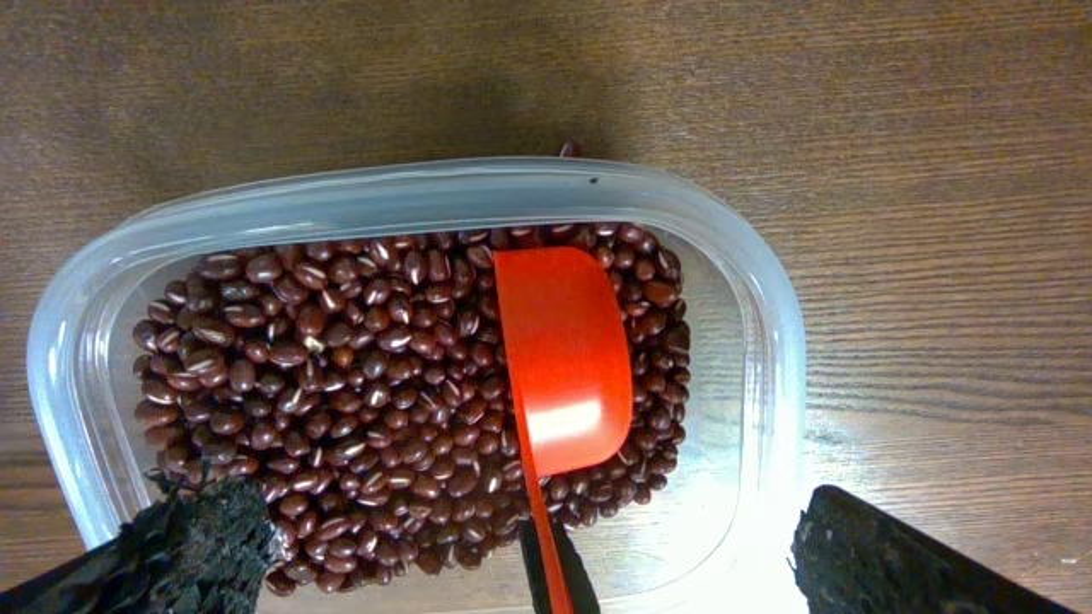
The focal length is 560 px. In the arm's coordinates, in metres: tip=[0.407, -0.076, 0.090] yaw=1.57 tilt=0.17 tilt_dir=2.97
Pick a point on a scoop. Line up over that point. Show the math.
Scoop: pixel (567, 350)
Where the gripper would land: (537, 427)
Gap right in the image ~ 0.007 m
Gap up in the image ~ 0.016 m
Image right, in the arm's axes = (cos(yaw), sin(yaw)) = (cos(1.57), sin(1.57)) = (0.001, 1.000)
Image up, in the arm's axes = (-sin(yaw), cos(yaw)) = (-1.000, 0.001)
Move = gap right * image right + gap up * image up = 0.007 * (0.001, 1.000) + 0.016 * (-1.000, 0.001) = (-0.016, 0.007) m
Target = tip + move = (0.407, -0.076) + (-0.016, 0.007) = (0.391, -0.069) m
Distance to move = sqrt((-0.016)**2 + 0.007**2) = 0.017 m
Lined up to begin with (within 0.02 m)? 0.017 < 0.02, so yes
